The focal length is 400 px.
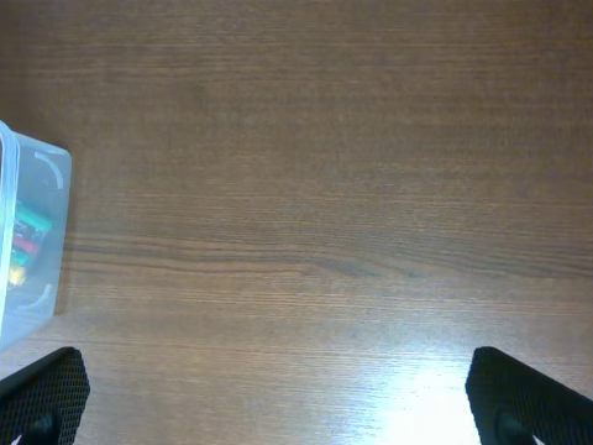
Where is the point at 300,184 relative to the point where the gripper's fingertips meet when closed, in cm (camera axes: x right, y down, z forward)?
(0.9, -6.8, 26.3)

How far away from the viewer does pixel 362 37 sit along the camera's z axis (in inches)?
13.83

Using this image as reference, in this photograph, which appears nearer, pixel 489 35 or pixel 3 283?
pixel 3 283

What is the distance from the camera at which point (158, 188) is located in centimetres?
35.6

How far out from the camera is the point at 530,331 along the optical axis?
368 millimetres

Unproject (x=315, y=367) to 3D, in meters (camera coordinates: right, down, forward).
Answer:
(0.017, 0.132, 0.368)

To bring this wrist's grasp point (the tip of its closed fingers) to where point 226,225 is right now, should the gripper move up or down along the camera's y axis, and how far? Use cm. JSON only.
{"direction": "up", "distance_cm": 3.2}

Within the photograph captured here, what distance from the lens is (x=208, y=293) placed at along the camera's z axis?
1.188 ft

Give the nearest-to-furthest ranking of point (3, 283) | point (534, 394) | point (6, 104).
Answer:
point (534, 394)
point (3, 283)
point (6, 104)

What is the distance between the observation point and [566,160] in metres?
0.36

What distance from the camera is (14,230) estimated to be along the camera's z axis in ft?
0.91

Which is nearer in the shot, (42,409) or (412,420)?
(42,409)

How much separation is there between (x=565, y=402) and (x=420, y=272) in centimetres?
30.3

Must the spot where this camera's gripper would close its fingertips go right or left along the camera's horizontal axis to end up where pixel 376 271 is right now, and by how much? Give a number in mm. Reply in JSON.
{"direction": "right", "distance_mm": 77}

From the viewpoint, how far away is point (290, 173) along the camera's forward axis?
35.7 cm

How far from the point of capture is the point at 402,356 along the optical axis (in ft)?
1.21

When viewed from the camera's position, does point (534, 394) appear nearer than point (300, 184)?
Yes

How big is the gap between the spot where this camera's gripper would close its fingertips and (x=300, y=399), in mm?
303

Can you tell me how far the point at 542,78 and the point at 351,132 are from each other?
0.558 feet

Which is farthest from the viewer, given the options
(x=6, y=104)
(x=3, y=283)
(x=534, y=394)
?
(x=6, y=104)

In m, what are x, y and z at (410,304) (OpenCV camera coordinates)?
(0.101, 0.073, 0.365)

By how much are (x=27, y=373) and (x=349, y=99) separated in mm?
327

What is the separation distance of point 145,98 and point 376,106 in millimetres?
206

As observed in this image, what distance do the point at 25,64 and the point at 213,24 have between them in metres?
0.18

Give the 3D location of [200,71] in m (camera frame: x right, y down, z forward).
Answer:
(-0.085, -0.135, 0.351)

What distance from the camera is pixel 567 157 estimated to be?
1.180 feet

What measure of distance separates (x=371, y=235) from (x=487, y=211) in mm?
103
